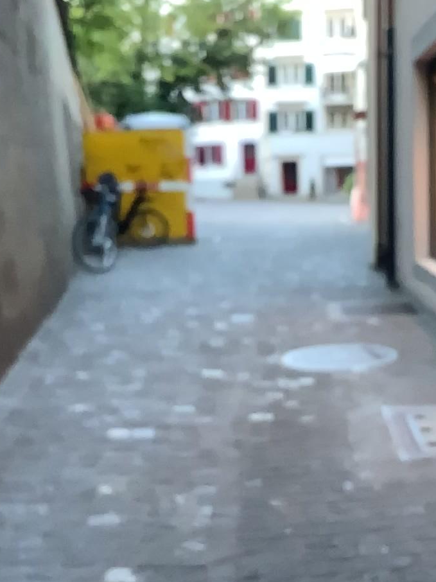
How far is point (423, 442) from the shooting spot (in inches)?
168

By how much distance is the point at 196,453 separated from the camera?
170 inches

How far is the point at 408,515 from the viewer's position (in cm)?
344

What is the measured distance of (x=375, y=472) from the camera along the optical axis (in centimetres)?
393
